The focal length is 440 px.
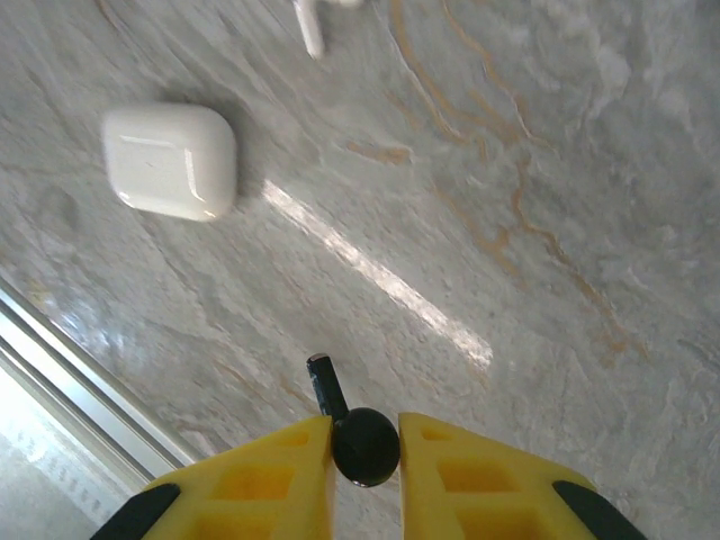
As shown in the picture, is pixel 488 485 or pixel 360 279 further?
pixel 360 279

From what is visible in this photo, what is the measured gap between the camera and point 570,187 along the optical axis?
13.7 centimetres

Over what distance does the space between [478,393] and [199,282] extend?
134 mm

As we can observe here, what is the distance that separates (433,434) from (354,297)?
0.328ft

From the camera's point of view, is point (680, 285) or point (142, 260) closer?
point (680, 285)

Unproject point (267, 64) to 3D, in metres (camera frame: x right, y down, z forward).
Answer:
(-0.035, -0.076, 0.162)

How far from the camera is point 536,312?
15.2cm

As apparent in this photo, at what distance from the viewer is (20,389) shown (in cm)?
29.4

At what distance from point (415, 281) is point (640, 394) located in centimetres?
8.5

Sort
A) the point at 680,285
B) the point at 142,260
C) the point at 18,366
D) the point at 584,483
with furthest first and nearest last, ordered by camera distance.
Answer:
the point at 18,366 > the point at 142,260 > the point at 680,285 > the point at 584,483

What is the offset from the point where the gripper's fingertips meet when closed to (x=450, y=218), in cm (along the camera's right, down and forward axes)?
(3.0, -5.3, 6.0)

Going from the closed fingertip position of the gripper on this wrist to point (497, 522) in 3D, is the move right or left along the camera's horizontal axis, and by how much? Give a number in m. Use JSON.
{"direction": "right", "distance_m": 0.017}

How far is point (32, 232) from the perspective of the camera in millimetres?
245

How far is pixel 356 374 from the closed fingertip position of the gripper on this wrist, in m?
0.096

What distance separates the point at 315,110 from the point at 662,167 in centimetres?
11.3

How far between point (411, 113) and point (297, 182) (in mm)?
52

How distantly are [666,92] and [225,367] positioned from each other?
0.675 feet

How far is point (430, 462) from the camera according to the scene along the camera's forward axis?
0.070 metres

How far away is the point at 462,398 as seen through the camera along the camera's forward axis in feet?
0.569

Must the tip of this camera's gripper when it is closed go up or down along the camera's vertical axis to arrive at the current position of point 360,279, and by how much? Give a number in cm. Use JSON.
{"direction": "up", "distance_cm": 3.2}

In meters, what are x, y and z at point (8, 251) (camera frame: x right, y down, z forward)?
(-0.211, -0.011, 0.259)

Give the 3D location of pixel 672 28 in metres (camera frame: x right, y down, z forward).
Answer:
(0.083, -0.064, 0.116)

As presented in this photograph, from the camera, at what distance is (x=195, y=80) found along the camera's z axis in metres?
0.176

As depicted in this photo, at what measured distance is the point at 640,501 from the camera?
159mm

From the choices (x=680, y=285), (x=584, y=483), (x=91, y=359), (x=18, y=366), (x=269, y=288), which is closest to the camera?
(x=584, y=483)

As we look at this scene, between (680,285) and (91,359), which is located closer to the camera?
(680,285)

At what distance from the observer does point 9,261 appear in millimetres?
262
